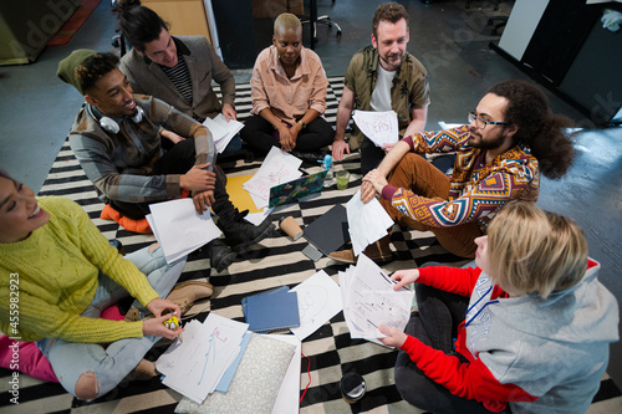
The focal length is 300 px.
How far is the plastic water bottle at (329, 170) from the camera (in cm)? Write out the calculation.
Opposite edges: (327, 154), (328, 187)
Actual size ≈ 26.5 cm
Apparent size = √((328 - 327)² + (187 - 154)²) = 33 px
Depth = focal length × actual size / apparent size = 300 × 26.5 / 33 = 240.9 cm
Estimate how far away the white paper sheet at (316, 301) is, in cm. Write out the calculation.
Opposite edges: (290, 329), (340, 290)
Actual size ≈ 35.6 cm
Apparent size = √((340 - 290)² + (329 - 290)²) = 63 px
Depth = focal length × actual size / apparent size = 300 × 35.6 / 63 = 169.5 cm
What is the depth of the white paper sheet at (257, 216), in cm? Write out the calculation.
Opposite edges: (252, 223), (268, 207)
Actual size ≈ 16.4 cm
Apparent size = √((268 - 252)² + (223 - 207)²) = 23 px
Depth = focal length × actual size / apparent size = 300 × 16.4 / 23 = 213.9 cm
